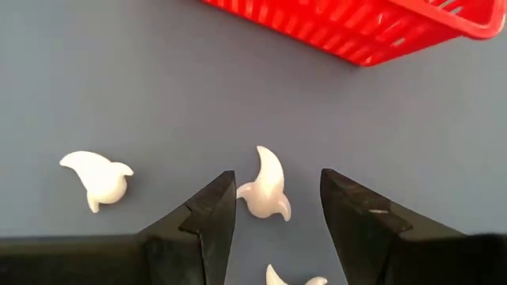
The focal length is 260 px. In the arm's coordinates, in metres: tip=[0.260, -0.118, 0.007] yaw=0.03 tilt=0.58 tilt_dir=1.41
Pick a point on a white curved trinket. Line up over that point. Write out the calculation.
White curved trinket: at (265, 188)
Going straight down, the gripper lands at: (273, 187)
Offset right in the picture ~ -0.003 m
Offset up in the picture ~ 0.000 m
Picture right, in the arm's axes = (cos(yaw), sin(yaw)) = (cos(0.03), sin(0.03)) = (1.000, 0.030)
Picture up, in the arm's axes = (-sin(yaw), cos(yaw)) = (-0.030, 1.000)
Move = offset right * picture right + offset up * picture up = -0.003 * (1.000, 0.030) + 0.000 * (-0.030, 1.000) = (-0.003, 0.000) m
Target = tip + move = (0.260, -0.118) + (-0.003, 0.000) = (0.257, -0.118) m
Distance to move = sqrt((-0.003)**2 + 0.000**2) = 0.003 m
Lined up to begin with (within 0.02 m)? 0.003 < 0.02, so yes
